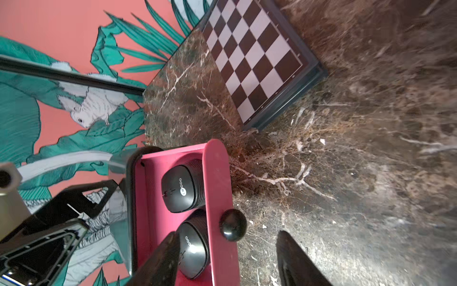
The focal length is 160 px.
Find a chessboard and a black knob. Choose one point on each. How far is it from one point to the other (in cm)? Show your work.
Chessboard: pixel (259, 60), depth ≈ 23.8 cm
Black knob: pixel (232, 222), depth ≈ 16.4 cm
Offset across the image ≈ 19.8 cm
Depth offset = 23.8 - 16.4 = 7.4 cm
Distance = √(offset across the image² + depth offset²) = √(19.8² + 7.4²) = 21.1 cm
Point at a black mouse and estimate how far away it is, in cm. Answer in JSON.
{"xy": [192, 229], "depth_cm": 19.0}
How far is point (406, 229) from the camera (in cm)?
15.9
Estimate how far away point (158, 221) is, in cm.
26.6
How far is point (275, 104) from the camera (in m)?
0.220
